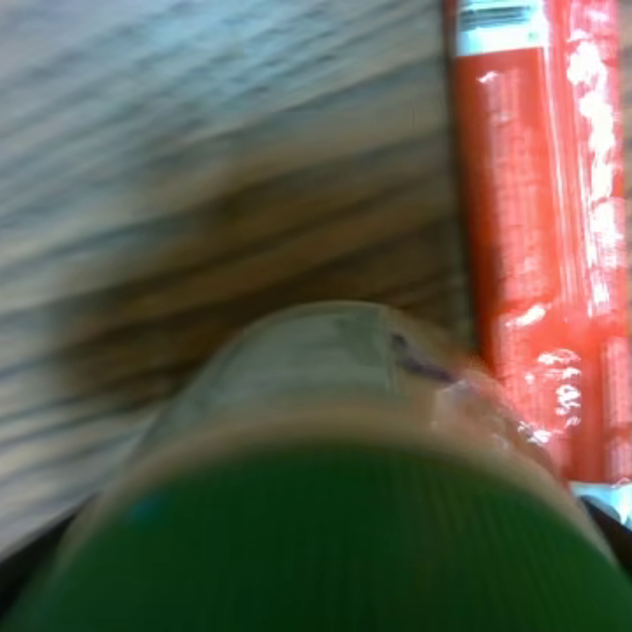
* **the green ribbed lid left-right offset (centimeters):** left 0.3
